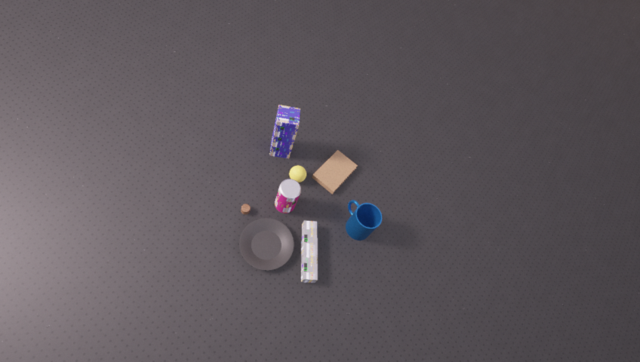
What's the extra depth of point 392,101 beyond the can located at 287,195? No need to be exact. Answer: roughly 45 cm
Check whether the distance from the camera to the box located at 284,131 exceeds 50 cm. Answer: yes
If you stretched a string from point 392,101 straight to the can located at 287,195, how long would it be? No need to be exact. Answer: roughly 71 cm
